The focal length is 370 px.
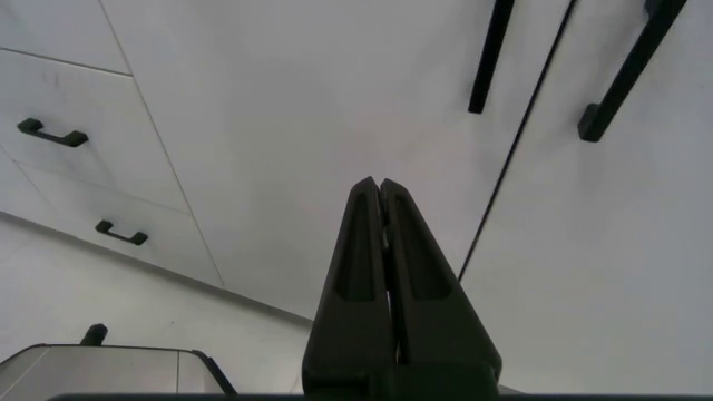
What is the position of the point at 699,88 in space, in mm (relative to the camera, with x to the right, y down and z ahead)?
(224, -73, 230)

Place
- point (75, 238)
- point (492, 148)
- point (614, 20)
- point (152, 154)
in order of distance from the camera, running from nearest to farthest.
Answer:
1. point (614, 20)
2. point (492, 148)
3. point (152, 154)
4. point (75, 238)

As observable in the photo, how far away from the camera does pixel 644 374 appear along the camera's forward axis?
45.9 centimetres

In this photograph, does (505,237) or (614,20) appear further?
(505,237)

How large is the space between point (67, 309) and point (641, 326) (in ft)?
3.284

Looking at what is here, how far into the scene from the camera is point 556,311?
1.404ft

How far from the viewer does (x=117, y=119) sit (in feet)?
1.461

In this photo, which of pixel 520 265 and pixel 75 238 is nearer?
pixel 520 265

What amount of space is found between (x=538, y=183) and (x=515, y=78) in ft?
0.328

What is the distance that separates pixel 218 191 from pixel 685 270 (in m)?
0.510

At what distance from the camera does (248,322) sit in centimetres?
74.6

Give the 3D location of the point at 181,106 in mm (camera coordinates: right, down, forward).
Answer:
(-186, -103, 393)

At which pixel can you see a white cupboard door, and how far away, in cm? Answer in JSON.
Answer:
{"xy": [290, 134], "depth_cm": 37.2}

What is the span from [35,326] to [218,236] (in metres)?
0.521

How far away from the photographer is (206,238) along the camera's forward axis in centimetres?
57.6

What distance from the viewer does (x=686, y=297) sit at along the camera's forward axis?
0.351 m

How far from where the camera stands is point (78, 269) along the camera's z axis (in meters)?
0.830

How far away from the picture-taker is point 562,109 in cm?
26.8
